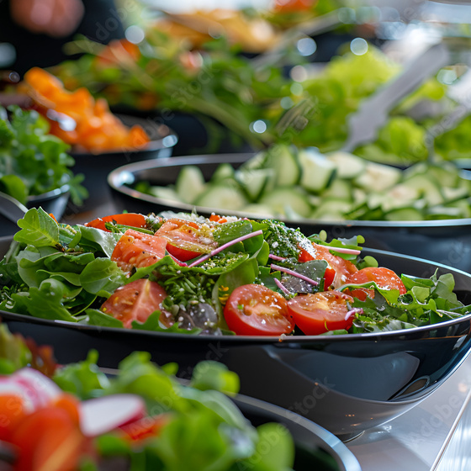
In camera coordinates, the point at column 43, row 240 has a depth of 677mm.
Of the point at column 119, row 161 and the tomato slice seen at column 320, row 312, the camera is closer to the tomato slice seen at column 320, row 312.
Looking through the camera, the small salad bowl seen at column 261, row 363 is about 595mm away.
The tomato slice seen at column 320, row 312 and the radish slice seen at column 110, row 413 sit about 204mm from each other.
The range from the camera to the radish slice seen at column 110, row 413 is 466mm.
